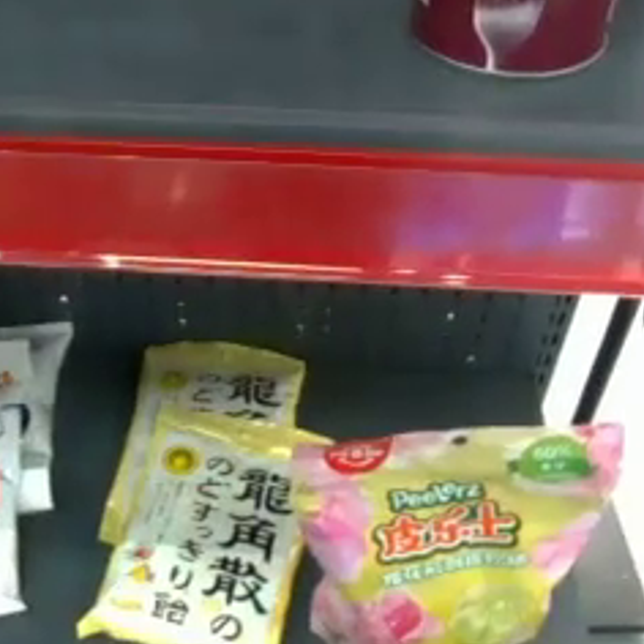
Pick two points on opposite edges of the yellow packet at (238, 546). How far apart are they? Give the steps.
Physical size ≈ 11.7 cm
Endpoints: (136, 519), (296, 562)
Apparent size = sqrt((296 - 136)^2 + (562 - 519)^2) = 166 px
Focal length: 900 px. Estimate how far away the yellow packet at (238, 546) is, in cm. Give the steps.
Depth = focal length * physical size / apparent size = 900 * 11.7 / 166 = 63.4 cm
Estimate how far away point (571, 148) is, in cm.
26.7
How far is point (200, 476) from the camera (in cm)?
66.9
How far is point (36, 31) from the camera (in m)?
0.320
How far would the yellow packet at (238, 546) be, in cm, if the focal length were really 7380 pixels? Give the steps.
Depth = focal length * physical size / apparent size = 7380 * 11.7 / 166 = 520.2 cm
